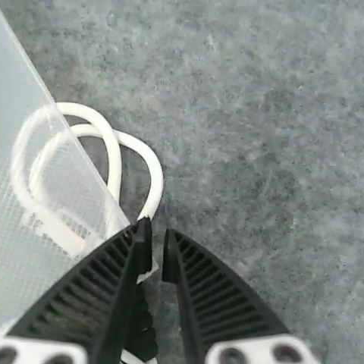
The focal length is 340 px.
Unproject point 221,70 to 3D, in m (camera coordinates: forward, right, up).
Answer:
(0.165, 0.019, 0.054)

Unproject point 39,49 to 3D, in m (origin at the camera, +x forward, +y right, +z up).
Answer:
(0.156, -0.065, 0.060)

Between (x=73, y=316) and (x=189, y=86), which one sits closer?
(x=73, y=316)

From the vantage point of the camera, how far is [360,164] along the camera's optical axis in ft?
0.55

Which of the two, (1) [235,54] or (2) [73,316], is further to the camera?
(1) [235,54]

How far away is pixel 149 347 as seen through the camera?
13.8 centimetres

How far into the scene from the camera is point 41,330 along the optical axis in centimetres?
8.0

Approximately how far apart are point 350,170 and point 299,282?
0.06 m

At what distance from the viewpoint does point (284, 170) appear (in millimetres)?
161

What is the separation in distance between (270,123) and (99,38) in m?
0.09

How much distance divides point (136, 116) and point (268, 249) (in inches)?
3.34

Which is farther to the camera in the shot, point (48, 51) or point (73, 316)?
point (48, 51)

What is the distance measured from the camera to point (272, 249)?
154mm

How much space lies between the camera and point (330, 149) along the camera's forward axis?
0.544 feet

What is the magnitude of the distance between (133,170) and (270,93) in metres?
0.08

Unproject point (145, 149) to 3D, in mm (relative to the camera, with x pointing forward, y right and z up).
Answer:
(152, -16, 15)

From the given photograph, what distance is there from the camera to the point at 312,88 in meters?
0.17

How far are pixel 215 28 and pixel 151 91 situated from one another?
4.6 cm

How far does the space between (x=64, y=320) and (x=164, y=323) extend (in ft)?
0.22

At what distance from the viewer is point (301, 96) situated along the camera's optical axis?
6.64 inches

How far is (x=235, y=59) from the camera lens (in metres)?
0.17
